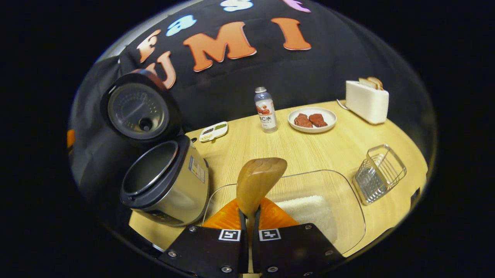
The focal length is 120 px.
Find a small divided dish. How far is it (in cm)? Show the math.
Location: (213, 132)
Edges: (198, 138), (228, 126)
Span in pixels = √((228 − 198)² + (138 − 126)²) = 32 px
True span ≈ 17.3 cm
Distance = focal length × true span ÷ span in pixels = 120 × 17.3 ÷ 32 = 64.9 cm
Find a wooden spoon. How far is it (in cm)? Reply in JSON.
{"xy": [259, 181], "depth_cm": 8.4}
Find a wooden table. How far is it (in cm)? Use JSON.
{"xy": [309, 150], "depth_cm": 33.6}
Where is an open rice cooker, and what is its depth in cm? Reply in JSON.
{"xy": [166, 181], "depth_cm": 15.8}
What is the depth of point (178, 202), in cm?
16.1
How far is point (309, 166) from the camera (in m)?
0.286
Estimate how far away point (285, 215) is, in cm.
9.0
